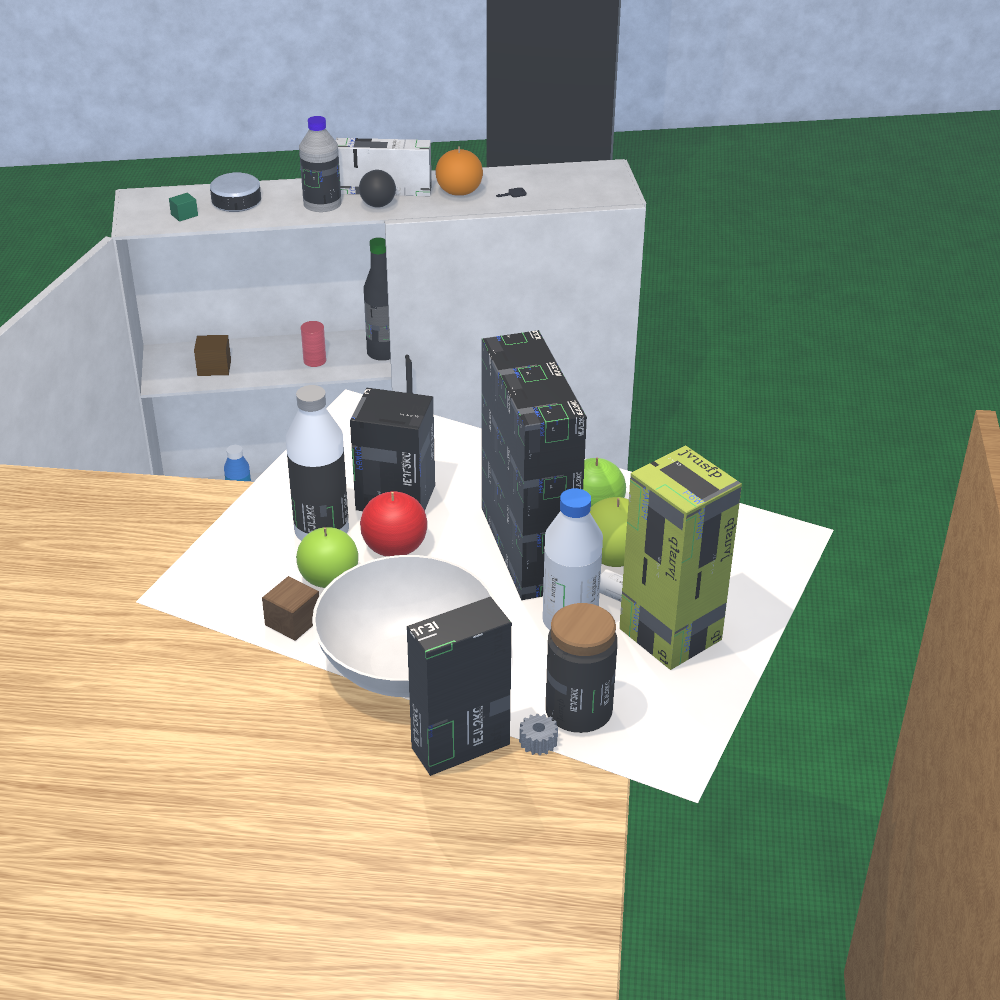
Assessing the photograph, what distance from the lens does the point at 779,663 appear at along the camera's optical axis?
278.6 centimetres

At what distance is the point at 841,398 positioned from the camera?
3423 millimetres

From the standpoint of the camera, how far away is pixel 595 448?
304.7 centimetres

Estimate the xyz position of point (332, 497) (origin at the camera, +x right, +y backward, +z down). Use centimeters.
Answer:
(-17.9, -170.1, -0.3)

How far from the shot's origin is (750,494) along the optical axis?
316.0 centimetres

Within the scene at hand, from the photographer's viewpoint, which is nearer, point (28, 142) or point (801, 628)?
point (801, 628)

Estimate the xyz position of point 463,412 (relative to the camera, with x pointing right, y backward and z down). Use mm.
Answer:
(-68, -2951, -162)

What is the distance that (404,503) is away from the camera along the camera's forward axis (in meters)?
1.691

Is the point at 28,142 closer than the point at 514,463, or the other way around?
the point at 514,463

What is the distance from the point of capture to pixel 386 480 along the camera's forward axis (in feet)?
5.730

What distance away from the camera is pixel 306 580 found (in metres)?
1.672

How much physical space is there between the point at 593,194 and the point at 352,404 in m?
0.989

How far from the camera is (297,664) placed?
159.2 centimetres

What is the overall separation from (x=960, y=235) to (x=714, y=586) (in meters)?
2.707

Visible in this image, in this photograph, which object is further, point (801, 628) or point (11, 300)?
point (11, 300)

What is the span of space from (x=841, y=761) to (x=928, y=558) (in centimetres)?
57.0

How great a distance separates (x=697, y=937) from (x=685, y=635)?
3.028 feet
